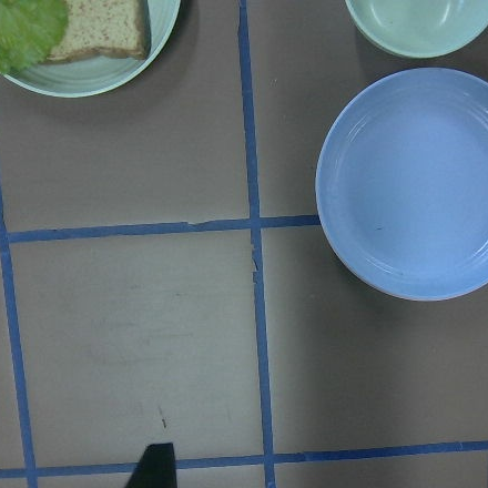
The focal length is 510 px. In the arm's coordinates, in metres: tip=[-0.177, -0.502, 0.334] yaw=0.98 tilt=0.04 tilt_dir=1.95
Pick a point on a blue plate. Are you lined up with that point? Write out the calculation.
Blue plate: at (430, 171)
Spot straight below the gripper: (297, 298)
Error right in the picture ~ 0.128 m
Error up in the picture ~ 0.120 m
Picture right, in the arm's axes = (cos(yaw), sin(yaw)) = (cos(0.98), sin(0.98)) = (0.557, 0.830)
Picture up, in the arm's axes = (-sin(yaw), cos(yaw)) = (-0.830, 0.557)
Move = error right * picture right + error up * picture up = 0.128 * (0.557, 0.830) + 0.120 * (-0.830, 0.557) = (-0.028, 0.173) m
Target = tip + move = (-0.177, -0.502) + (-0.028, 0.173) = (-0.205, -0.329) m
Distance to move = sqrt((-0.028)**2 + 0.173**2) = 0.175 m
Lined up (within 0.02 m)? 0.175 >= 0.02, so no
